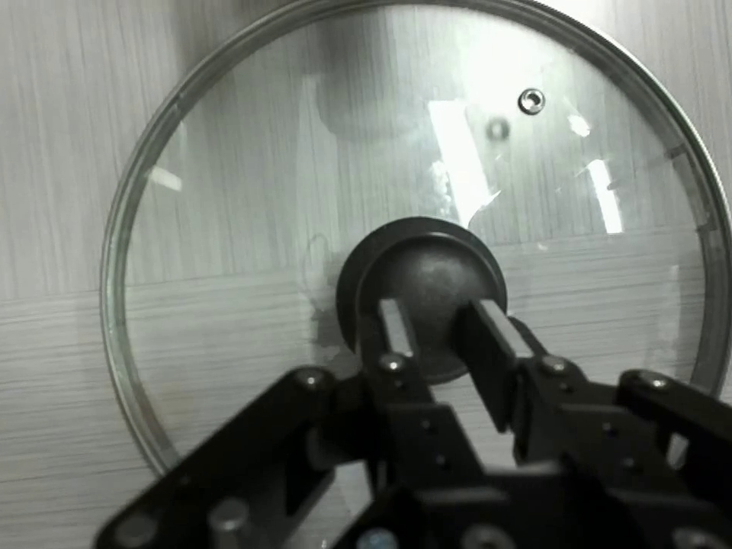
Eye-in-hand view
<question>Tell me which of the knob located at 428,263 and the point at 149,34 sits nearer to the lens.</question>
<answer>The knob located at 428,263 is nearer.</answer>
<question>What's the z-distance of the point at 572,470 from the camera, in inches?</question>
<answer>Looks like 3.8 in.</answer>
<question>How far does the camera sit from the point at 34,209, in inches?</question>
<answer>Roughly 9.2 in from the viewpoint.</answer>
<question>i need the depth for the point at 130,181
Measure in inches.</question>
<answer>Its depth is about 8.9 in.</answer>
